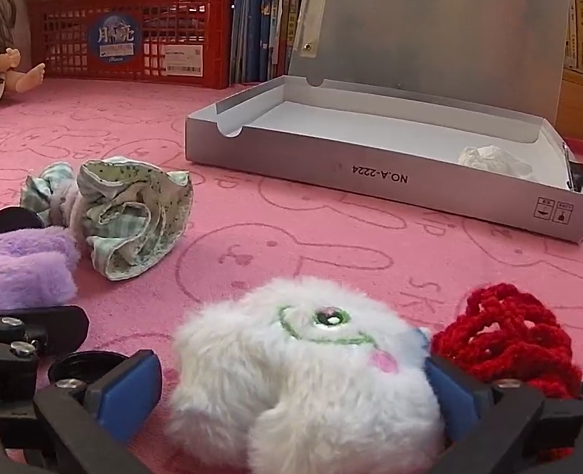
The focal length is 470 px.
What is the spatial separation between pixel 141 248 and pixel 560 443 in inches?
7.76

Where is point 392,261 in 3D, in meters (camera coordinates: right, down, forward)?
(0.054, 0.013, 0.254)

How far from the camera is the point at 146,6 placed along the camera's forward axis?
0.594 meters

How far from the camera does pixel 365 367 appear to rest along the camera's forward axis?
0.113 meters

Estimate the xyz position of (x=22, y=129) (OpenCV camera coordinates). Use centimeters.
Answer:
(-28.1, -11.3, 43.7)

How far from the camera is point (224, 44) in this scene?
1.920 ft

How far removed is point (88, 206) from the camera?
222mm

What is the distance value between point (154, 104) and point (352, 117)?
22.5 centimetres

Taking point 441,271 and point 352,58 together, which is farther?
point 352,58

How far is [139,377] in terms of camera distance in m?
0.113

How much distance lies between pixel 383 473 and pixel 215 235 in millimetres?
190

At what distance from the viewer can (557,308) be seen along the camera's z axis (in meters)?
0.225

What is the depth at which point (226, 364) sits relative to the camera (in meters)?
0.123

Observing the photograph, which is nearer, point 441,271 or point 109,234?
point 109,234

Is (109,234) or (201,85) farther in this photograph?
(201,85)

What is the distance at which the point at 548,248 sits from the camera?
0.917 feet

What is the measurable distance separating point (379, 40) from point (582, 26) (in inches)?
10.77

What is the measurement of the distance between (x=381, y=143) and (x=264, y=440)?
0.351 meters

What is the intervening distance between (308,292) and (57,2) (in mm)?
730

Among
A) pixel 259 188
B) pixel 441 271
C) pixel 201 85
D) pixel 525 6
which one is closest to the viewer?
pixel 441 271

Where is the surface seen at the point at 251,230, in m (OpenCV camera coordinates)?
(-0.023, -0.004, 0.276)

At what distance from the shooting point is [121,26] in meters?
0.622

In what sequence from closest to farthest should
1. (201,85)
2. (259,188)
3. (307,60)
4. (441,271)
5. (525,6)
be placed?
(441,271) < (259,188) < (525,6) < (307,60) < (201,85)
